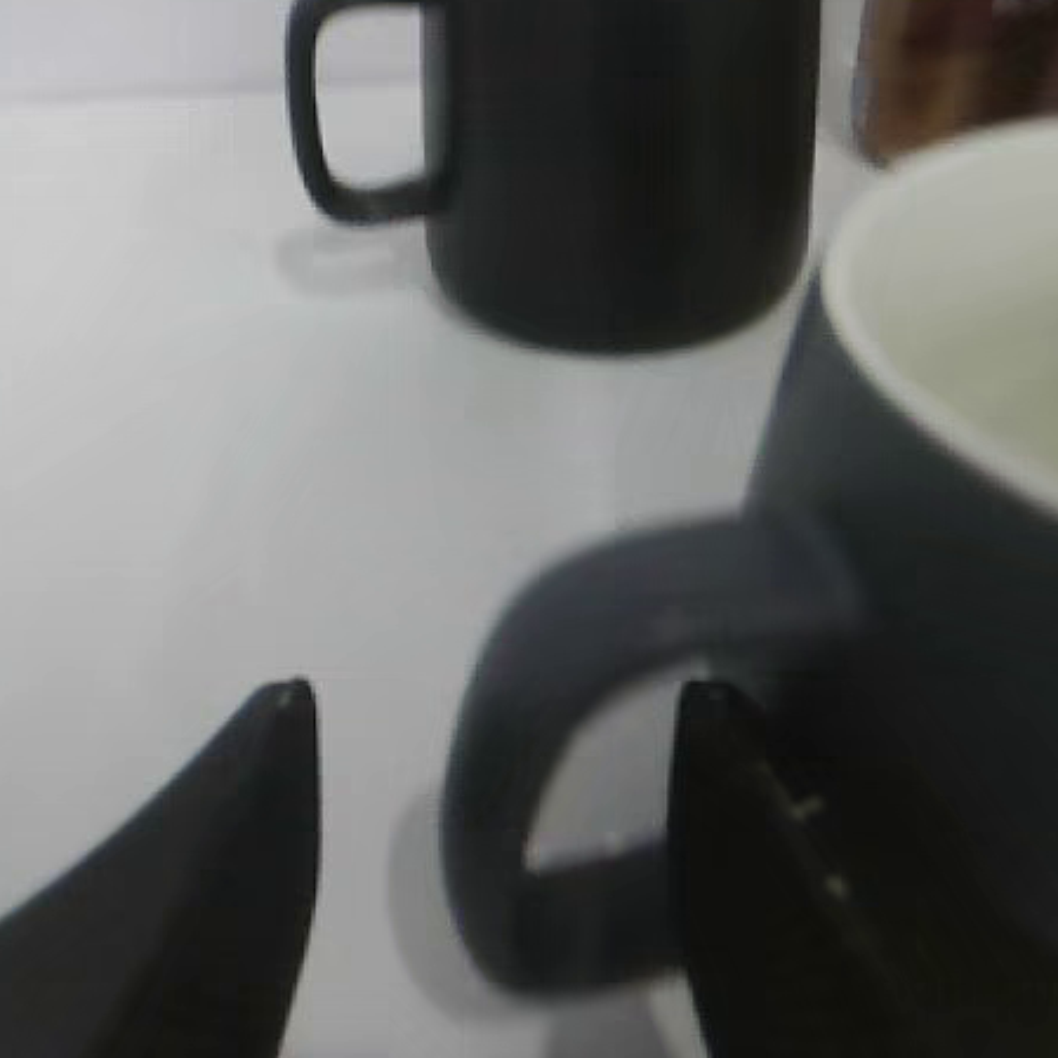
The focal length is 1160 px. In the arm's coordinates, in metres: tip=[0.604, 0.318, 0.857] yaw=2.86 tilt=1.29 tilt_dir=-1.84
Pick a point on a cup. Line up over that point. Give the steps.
Cup: pixel (1030, 587)
Spot straight below the gripper: (490, 795)
Offset right in the image ≈ 0.039 m
Offset up in the image ≈ -0.014 m (measured parallel to the ground, though from here the point appears above the landing spot)
Image right, in the arm's axes = (cos(yaw), sin(yaw)) = (cos(2.86), sin(2.86)) = (-0.961, 0.278)
Image up, in the arm's axes = (-sin(yaw), cos(yaw)) = (-0.278, -0.961)
Move = offset right * image right + offset up * image up = 0.039 * (-0.961, 0.278) + (-0.014) * (-0.278, -0.961) = (-0.034, 0.024) m
New position = tip + move = (0.604, 0.318) + (-0.034, 0.024) = (0.570, 0.342) m
Distance to move = sqrt((-0.034)^2 + 0.024^2) = 0.042 m
Lined up before the move (within 0.02 m)? 0.042 >= 0.02, so no
